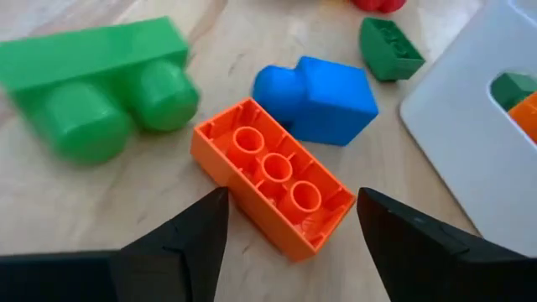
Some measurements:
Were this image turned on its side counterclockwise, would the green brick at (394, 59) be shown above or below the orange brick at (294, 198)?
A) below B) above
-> B
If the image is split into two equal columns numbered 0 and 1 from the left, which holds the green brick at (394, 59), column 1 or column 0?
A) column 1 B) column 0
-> A
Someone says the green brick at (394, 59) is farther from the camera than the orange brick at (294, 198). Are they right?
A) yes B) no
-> A
